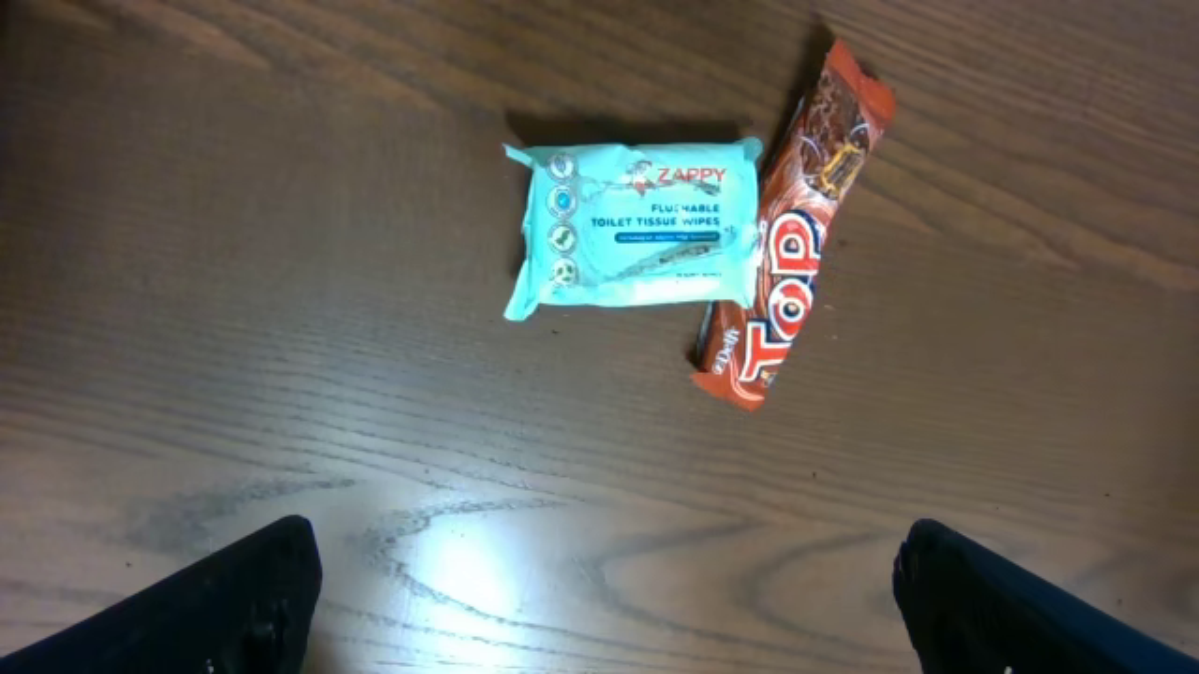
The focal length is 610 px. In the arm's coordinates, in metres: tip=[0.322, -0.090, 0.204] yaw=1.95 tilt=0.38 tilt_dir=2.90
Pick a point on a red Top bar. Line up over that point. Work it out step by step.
Red Top bar: pixel (797, 236)
Spot straight below the gripper: (503, 344)
Error right in the picture: about 0.140 m
Error up in the picture: about 0.055 m
Picture right, in the arm's axes = (cos(yaw), sin(yaw)) = (cos(1.95), sin(1.95)) = (-0.370, 0.929)
Picture up, in the arm's axes = (-sin(yaw), cos(yaw)) = (-0.929, -0.370)
Move = error right * picture right + error up * picture up = 0.140 * (-0.370, 0.929) + 0.055 * (-0.929, -0.370) = (-0.103, 0.110) m
New position = tip + move = (0.322, -0.090) + (-0.103, 0.110) = (0.219, 0.020) m
Distance to move = sqrt((-0.103)^2 + 0.110^2) = 0.151 m
Lined up already (within 0.02 m)? 0.151 >= 0.02, so no
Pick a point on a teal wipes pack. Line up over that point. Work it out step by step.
Teal wipes pack: pixel (634, 223)
Spot straight below the gripper: (503, 344)
Error right in the picture: about 0.057 m
Error up in the picture: about 0.059 m
Picture right, in the arm's axes = (cos(yaw), sin(yaw)) = (cos(1.95), sin(1.95)) = (-0.370, 0.929)
Picture up, in the arm's axes = (-sin(yaw), cos(yaw)) = (-0.929, -0.370)
Move = error right * picture right + error up * picture up = 0.057 * (-0.370, 0.929) + 0.059 * (-0.929, -0.370) = (-0.076, 0.031) m
New position = tip + move = (0.322, -0.090) + (-0.076, 0.031) = (0.246, -0.059) m
Distance to move = sqrt((-0.076)^2 + 0.031^2) = 0.082 m
Lined up already (within 0.02 m)? 0.082 >= 0.02, so no
